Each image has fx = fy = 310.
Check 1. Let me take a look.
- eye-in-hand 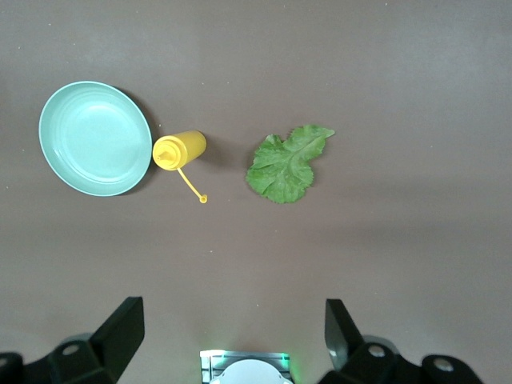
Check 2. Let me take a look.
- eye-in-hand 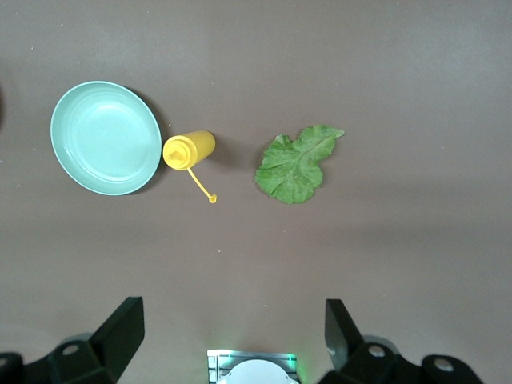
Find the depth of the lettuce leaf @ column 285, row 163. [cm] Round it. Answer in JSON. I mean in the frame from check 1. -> {"answer_cm": 55}
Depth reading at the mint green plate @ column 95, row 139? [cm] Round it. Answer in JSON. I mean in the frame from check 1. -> {"answer_cm": 55}
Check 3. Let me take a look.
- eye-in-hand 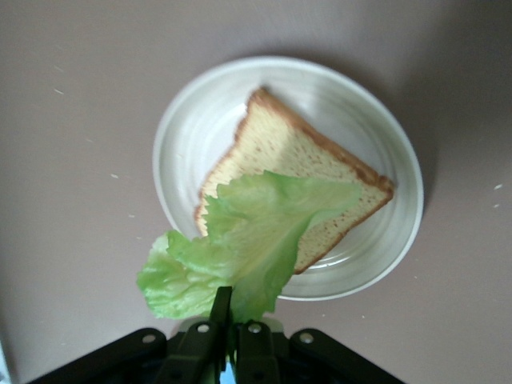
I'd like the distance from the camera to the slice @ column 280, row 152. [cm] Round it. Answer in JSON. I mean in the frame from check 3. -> {"answer_cm": 21}
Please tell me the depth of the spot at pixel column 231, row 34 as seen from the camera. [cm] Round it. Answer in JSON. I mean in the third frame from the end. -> {"answer_cm": 50}
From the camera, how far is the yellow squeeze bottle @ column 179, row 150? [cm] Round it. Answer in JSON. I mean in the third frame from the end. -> {"answer_cm": 41}
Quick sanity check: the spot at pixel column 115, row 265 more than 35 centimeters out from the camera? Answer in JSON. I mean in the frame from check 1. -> {"answer": true}
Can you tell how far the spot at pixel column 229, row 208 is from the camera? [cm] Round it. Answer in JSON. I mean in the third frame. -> {"answer_cm": 16}
